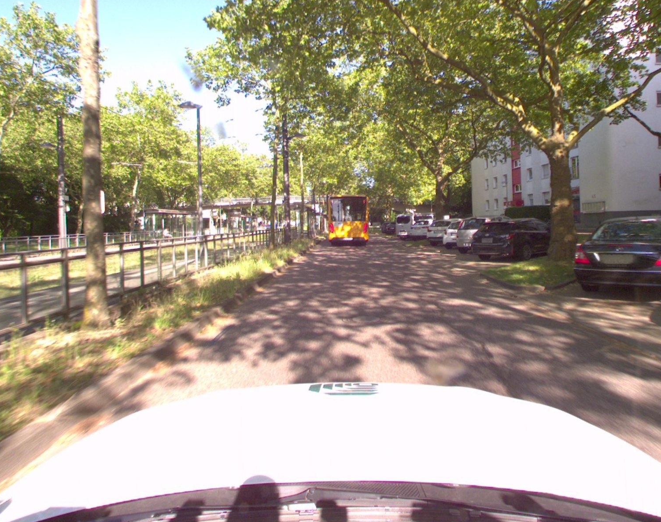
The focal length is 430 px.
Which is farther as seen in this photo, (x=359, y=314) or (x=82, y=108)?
(x=359, y=314)

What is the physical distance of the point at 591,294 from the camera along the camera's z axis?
7975mm

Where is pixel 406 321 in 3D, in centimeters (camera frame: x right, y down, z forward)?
(115, 87, 643)

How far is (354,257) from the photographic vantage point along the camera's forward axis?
1804cm

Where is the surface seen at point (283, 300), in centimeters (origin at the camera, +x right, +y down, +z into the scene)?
(-88, 74, 838)

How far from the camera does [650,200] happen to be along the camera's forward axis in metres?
27.4

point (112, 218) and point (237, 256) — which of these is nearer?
point (237, 256)

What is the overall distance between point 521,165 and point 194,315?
47.7 m

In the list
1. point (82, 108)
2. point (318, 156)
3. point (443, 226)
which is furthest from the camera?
point (318, 156)

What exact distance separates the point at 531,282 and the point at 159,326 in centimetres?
728

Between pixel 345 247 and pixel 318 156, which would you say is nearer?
pixel 345 247

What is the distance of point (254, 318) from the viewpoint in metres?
6.89

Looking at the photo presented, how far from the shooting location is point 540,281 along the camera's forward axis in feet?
29.7

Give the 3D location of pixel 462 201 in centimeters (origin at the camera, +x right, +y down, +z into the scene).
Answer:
(2437, -1077, 7714)

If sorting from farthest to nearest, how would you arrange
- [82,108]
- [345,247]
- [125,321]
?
[345,247] → [125,321] → [82,108]

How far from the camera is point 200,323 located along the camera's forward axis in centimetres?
627

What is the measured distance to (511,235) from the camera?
14.0m

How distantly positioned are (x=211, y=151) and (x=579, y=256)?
39.2 meters

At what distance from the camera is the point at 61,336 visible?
16.8 feet

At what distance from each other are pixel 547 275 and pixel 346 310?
5.40 meters

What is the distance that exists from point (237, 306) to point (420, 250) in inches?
572

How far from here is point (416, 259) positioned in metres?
16.9

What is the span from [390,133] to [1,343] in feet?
91.4
